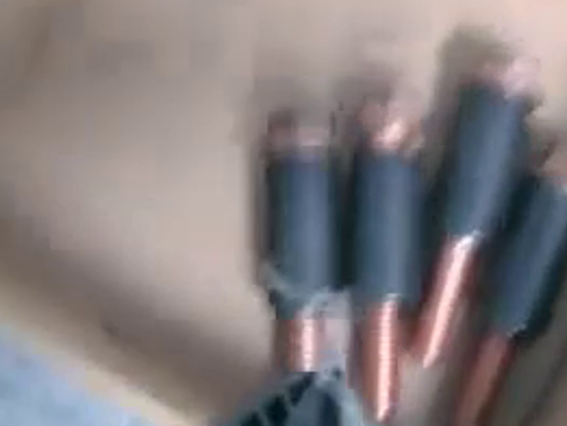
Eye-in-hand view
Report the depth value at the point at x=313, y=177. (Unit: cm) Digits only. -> 22.2
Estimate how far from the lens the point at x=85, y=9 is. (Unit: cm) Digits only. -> 24.7
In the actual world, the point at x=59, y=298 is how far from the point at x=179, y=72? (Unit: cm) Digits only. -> 6.0
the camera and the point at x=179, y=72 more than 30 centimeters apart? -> no
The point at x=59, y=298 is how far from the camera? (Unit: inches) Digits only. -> 9.3
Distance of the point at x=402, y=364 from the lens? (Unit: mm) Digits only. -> 234
